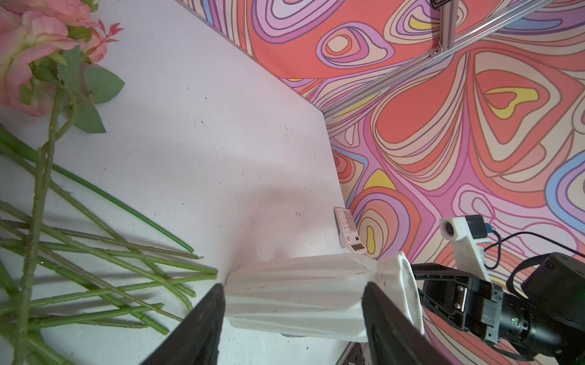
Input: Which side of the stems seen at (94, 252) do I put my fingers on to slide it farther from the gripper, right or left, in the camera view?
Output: right
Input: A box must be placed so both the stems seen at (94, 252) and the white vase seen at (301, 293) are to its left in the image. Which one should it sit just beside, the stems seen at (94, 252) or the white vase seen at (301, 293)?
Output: the white vase
